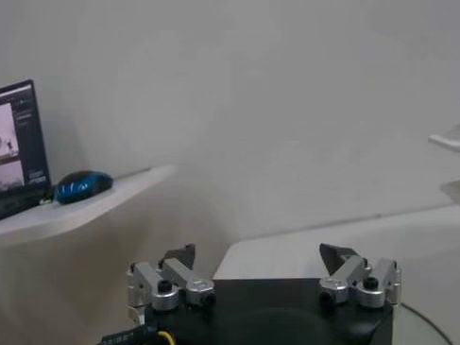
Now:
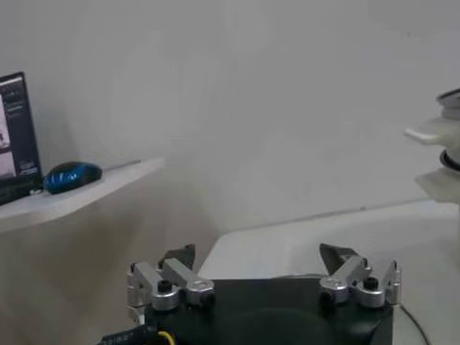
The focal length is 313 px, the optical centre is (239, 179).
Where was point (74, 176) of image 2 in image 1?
[85, 186]
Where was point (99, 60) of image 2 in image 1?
[107, 66]
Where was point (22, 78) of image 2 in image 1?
[31, 86]
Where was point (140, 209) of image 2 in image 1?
[149, 217]
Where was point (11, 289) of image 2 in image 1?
[19, 298]
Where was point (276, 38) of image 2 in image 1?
[287, 42]
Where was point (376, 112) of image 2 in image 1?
[390, 116]
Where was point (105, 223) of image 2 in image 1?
[113, 231]
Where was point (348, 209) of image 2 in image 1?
[362, 215]
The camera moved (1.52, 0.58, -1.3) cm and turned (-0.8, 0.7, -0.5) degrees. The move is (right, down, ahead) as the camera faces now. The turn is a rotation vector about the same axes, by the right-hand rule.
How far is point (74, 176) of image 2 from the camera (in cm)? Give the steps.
In image 1: (85, 186)
Lens distortion: small
Without the rotation = (85, 186) rotated by (0.8, -0.7, 0.5) degrees = (80, 180)
Shift in x = 80 - 74 = 6 px, too small to triangulate
Estimated depth ≈ 44.8 cm
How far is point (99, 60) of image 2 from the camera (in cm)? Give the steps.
In image 1: (107, 66)
Lens distortion: small
Without the rotation = (107, 66) rotated by (0.8, -0.7, 0.5) degrees = (103, 59)
Shift in x = 103 - 99 = 4 px, too small to triangulate
Estimated depth ≈ 74.5 cm
